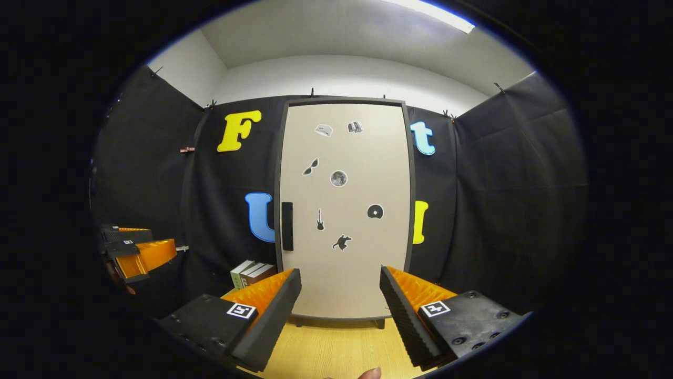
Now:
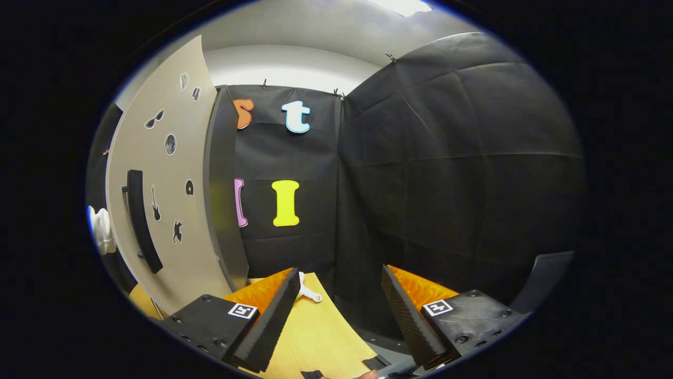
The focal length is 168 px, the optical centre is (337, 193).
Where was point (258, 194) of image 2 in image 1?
hidden
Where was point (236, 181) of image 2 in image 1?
hidden
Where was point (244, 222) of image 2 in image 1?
hidden
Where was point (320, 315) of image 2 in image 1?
hidden
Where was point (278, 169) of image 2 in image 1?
hidden
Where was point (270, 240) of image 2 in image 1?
hidden
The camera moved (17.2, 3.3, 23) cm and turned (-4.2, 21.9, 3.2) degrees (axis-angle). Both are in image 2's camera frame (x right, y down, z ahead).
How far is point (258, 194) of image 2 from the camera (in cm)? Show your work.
Match in image 1: hidden, so can't triangulate
Estimated depth ~ 88.4 cm
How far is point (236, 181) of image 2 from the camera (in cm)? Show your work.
Match in image 1: hidden, so can't triangulate
Estimated depth ~ 79.9 cm
